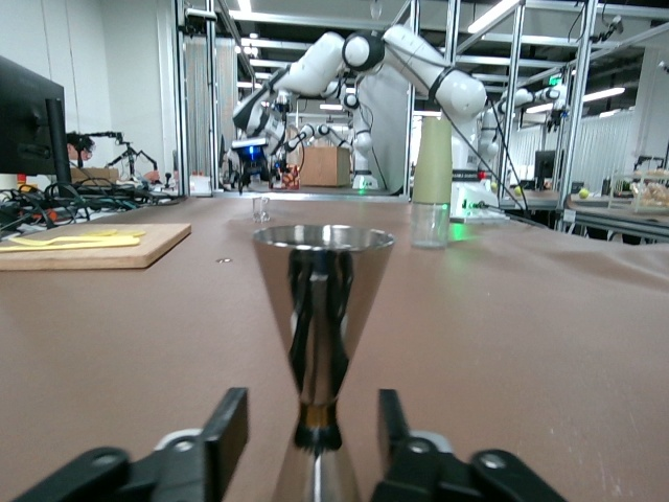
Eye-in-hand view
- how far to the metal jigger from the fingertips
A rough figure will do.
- 3 inches
